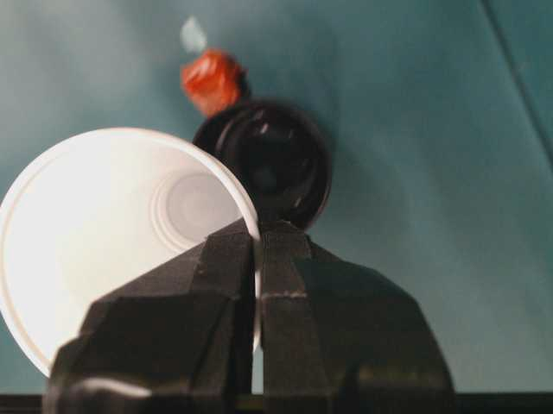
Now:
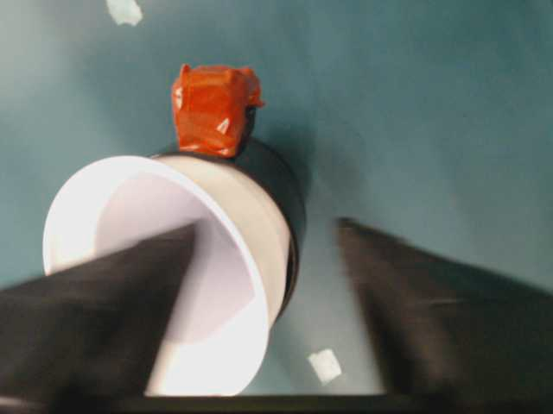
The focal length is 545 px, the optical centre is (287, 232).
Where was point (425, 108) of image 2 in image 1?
[403, 115]
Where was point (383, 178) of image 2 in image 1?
[374, 166]
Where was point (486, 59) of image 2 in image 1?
[446, 81]
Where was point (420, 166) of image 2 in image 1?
[400, 158]
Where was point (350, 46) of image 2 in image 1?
[349, 72]
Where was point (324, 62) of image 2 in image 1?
[331, 83]
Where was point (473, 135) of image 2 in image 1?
[438, 135]
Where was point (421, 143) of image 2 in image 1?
[401, 141]
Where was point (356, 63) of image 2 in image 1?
[354, 84]
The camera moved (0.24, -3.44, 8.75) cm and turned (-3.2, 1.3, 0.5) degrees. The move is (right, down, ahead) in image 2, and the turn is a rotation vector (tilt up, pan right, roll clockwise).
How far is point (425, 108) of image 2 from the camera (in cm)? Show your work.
Same point in image 1: (403, 115)
Lens distortion: small
Corrected for the turn = (403, 115) rotated by (3.2, -1.3, -0.5) degrees = (390, 82)
Shift in x = 390 - 425 = -35 px
Pixels from centre = 390 - 287 = 103 px
Depth = (focal length * move right - pixels from centre * move ahead) / shift = (545 * 0.24 - 103 * 8.75) / (-35) = (130.8 - 901.25) / (-35) = -770.45 / (-35) = 22.0 cm
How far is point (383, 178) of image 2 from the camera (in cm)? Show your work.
Same point in image 1: (374, 166)
Lens distortion: small
Corrected for the turn = (374, 166) rotated by (3.2, -1.3, -0.5) degrees = (361, 134)
Shift in y = 134 - 178 = -44 px
Pixels from centre = 134 - 232 = -98 px
Depth = (focal length * move down - pixels from centre * move ahead) / shift = (545 * (-3.44) - (-98) * 8.75) / (-44) = (-1874.8 - (-857.5)) / (-44) = -1017.3 / (-44) = 23.1 cm
